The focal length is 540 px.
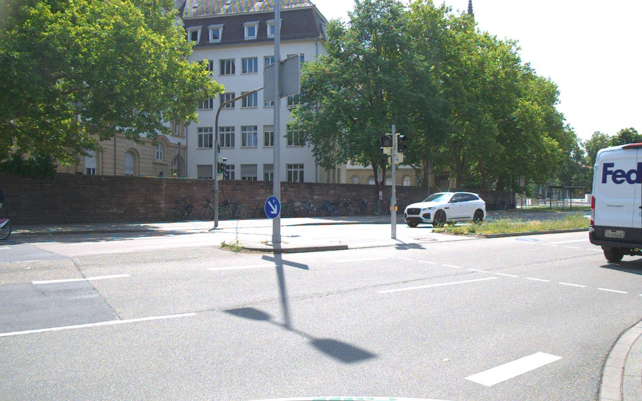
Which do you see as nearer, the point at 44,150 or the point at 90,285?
the point at 90,285

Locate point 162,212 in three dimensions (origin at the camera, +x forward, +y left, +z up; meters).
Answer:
(29.58, 8.97, -0.79)

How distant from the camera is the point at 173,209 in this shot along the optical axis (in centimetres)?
2985

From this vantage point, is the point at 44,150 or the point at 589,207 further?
the point at 44,150

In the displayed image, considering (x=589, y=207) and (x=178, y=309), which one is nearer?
(x=178, y=309)

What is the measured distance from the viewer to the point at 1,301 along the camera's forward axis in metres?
7.25

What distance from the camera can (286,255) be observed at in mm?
12985

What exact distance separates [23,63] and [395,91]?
24.5 metres

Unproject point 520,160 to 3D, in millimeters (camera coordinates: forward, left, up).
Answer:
(57287, -20654, 3756)

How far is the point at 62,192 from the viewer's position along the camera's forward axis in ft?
84.9

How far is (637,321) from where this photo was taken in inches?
264

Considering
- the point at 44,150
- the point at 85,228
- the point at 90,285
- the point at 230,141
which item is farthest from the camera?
the point at 230,141

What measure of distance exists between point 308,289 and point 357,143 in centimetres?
3175

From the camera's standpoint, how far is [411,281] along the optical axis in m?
9.58

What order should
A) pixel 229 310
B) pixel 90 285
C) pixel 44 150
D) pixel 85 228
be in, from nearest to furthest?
1. pixel 229 310
2. pixel 90 285
3. pixel 85 228
4. pixel 44 150

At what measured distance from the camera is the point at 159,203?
1155 inches

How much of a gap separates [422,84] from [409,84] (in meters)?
2.80

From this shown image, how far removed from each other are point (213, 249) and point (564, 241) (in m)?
11.1

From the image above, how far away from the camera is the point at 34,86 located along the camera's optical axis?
850 inches

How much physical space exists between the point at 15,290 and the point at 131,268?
2.45 meters

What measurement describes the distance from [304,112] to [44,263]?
106 feet

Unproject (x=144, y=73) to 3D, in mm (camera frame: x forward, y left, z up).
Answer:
(23603, 7934, 5170)

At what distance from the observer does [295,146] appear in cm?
5024
